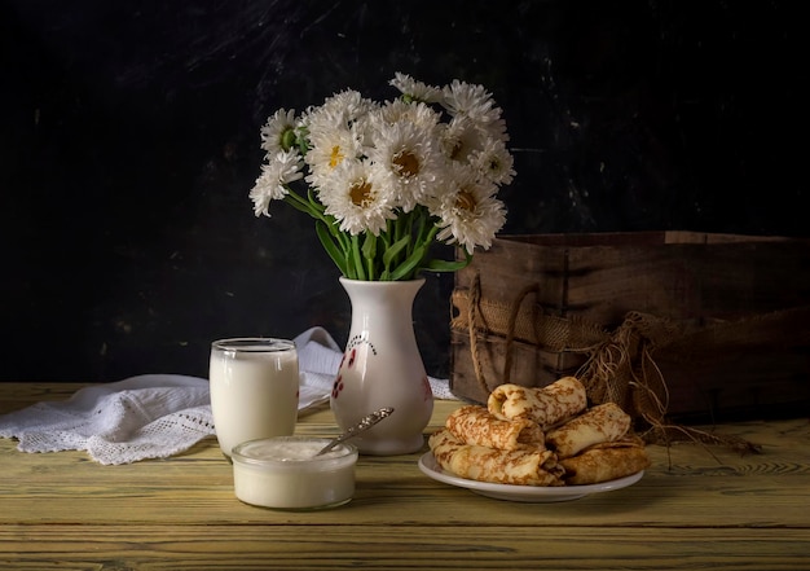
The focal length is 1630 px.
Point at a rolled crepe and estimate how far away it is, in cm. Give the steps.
Location: (494, 462)
Endpoints: (431, 449), (560, 475)
Apparent size = √((560 - 431)² + (475 - 449)²) = 132 px
Real size ≈ 11.9 cm
Depth = focal length · real size / apparent size = 1630 · 11.9 / 132 = 146.9 cm
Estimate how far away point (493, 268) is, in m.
1.858
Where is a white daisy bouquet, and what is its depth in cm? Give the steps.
Location: (392, 176)
Endpoints: (258, 179), (514, 174)
Apparent size = √((514 - 258)² + (179 - 174)²) = 256 px
Real size ≈ 25.2 cm
Depth = focal length · real size / apparent size = 1630 · 25.2 / 256 = 160.5 cm
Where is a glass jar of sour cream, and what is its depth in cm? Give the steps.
Location: (294, 473)
Endpoints: (233, 470), (353, 475)
Apparent size = √((353 - 233)² + (475 - 470)²) = 120 px
Real size ≈ 10.7 cm
Depth = focal length · real size / apparent size = 1630 · 10.7 / 120 = 145.3 cm
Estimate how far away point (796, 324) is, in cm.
188.9
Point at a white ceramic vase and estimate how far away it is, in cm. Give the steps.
Location: (383, 368)
Endpoints: (378, 281), (387, 455)
Apparent size = √((387 - 378)² + (455 - 281)²) = 174 px
Real size ≈ 17.5 cm
Depth = focal length · real size / apparent size = 1630 · 17.5 / 174 = 163.9 cm
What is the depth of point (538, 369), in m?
1.780
